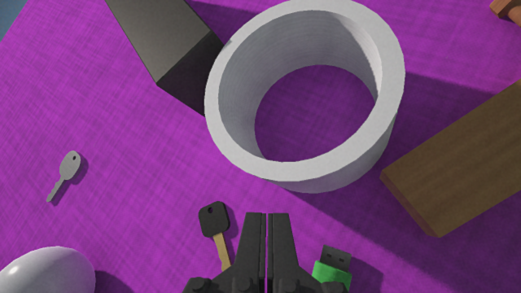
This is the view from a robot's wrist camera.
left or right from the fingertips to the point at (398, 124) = right
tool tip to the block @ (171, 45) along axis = 6 centimetres
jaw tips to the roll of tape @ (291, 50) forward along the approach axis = 7 centimetres
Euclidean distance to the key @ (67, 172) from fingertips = 20 centimetres
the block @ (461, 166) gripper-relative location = right by 8 centimetres; up by 3 centimetres; back by 0 centimetres
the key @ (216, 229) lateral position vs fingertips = left by 3 centimetres
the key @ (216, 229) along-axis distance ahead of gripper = 3 centimetres
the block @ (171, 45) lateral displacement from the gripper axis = left by 6 centimetres
